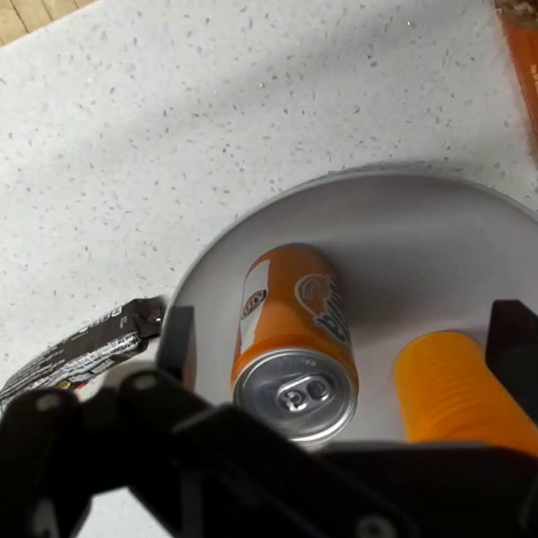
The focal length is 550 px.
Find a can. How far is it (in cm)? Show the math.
Location: (294, 329)
Edge pixels: (238, 335), (352, 351)
Size in pixels = √((352 - 238)² + (351 - 335)²) = 115 px
Physical size ≈ 5.2 cm
Distance = focal length × physical size / size in pixels = 550 × 5.2 / 115 = 24.9 cm
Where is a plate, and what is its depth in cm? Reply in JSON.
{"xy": [451, 255], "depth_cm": 31.4}
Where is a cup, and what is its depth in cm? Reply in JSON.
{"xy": [459, 397], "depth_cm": 28.1}
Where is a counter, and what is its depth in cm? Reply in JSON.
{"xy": [18, 187], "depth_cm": 31.1}
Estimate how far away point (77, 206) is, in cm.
31.5
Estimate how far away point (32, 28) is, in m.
1.084
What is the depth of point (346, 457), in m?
0.092
